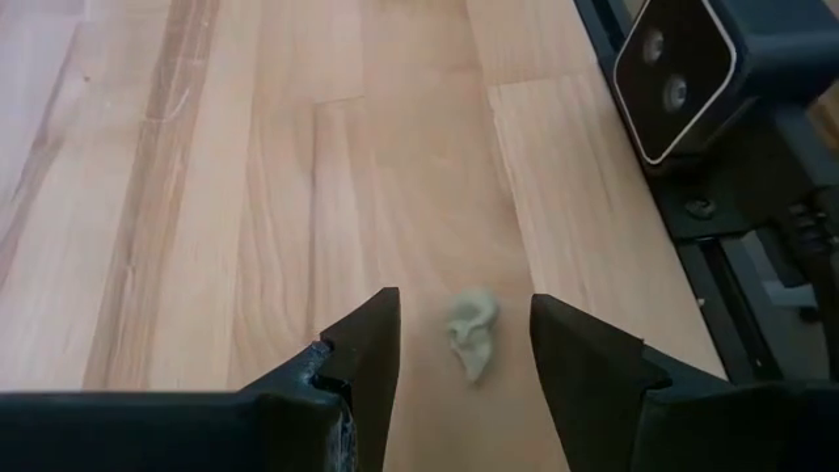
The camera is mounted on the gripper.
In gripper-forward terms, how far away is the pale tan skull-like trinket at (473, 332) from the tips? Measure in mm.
Around 8 millimeters to go.
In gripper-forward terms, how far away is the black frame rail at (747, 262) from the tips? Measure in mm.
Around 15 millimeters to go.
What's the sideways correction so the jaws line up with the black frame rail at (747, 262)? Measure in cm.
It comes to 8.3 centimeters to the right.
